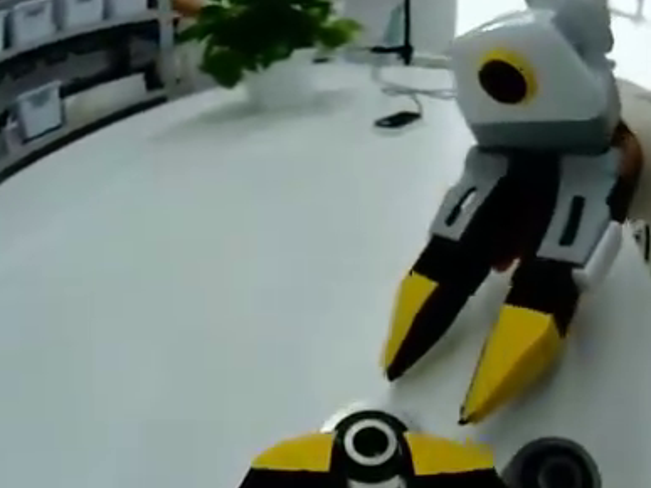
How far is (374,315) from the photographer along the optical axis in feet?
0.65

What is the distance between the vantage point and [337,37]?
610 millimetres

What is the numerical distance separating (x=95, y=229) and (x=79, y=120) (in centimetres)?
207.3

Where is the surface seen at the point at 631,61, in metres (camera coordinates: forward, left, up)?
(3.192, -4.200, 2.764)

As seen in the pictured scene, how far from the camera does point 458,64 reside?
0.15 m

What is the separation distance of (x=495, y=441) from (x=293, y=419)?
0.297 ft

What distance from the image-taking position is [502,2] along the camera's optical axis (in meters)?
3.77

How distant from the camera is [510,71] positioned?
12.7 cm

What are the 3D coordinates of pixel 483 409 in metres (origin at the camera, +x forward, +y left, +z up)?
(0.114, -0.058, -0.062)

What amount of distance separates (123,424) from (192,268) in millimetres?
129

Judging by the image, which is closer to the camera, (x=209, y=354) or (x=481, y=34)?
(x=481, y=34)

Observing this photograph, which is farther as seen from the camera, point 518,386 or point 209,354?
point 209,354

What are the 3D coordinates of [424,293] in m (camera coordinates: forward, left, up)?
(0.159, -0.045, -0.023)

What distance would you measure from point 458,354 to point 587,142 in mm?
125

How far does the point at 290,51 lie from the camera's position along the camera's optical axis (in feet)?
2.03

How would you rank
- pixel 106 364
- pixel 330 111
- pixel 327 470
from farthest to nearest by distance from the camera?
1. pixel 330 111
2. pixel 106 364
3. pixel 327 470

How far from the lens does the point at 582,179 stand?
0.425ft

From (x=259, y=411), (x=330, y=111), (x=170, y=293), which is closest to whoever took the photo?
(x=259, y=411)

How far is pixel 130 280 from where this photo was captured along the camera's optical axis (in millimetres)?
243

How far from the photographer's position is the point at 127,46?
214.6cm

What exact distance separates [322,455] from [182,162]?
459mm

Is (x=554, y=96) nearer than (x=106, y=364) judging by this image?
Yes

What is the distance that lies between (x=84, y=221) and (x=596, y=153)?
453mm
